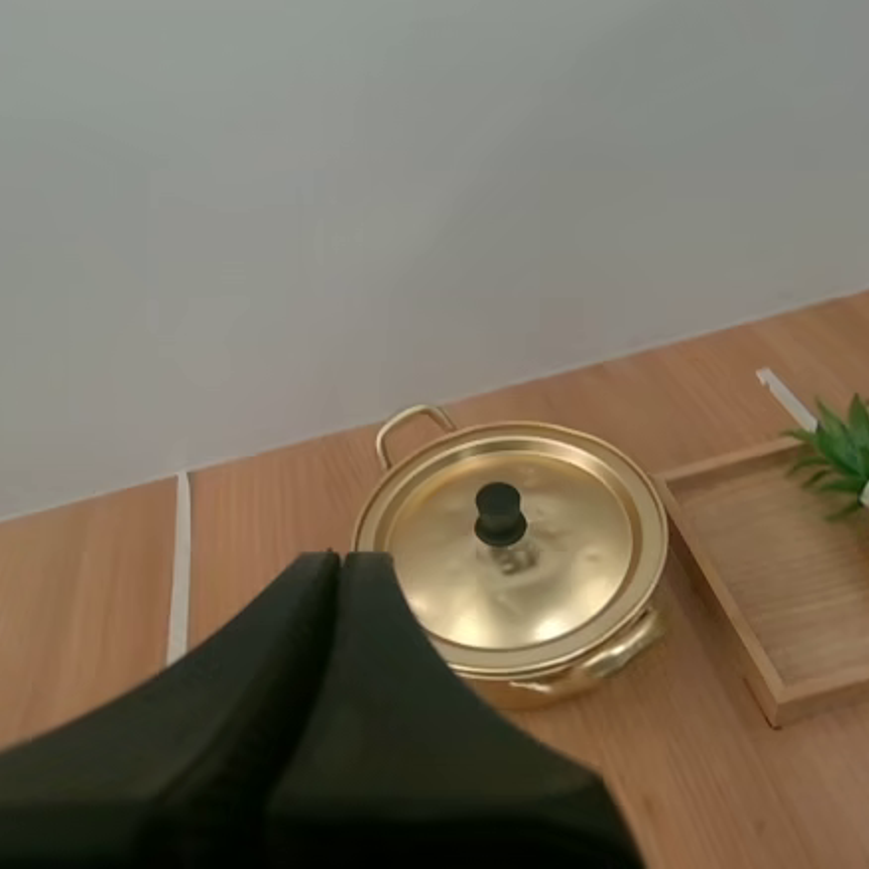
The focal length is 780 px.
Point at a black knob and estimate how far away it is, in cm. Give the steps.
Pixel: (498, 526)
Edges: (500, 483), (500, 546)
Size in pixels = 546 - 483 = 63 px
Physical size ≈ 3.3 cm
Depth = focal length · physical size / size in pixels = 780 · 3.3 / 63 = 40.9 cm
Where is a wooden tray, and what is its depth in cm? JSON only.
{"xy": [834, 629], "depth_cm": 40.5}
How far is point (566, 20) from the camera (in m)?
0.45
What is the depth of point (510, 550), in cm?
40.0
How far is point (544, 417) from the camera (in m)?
0.58
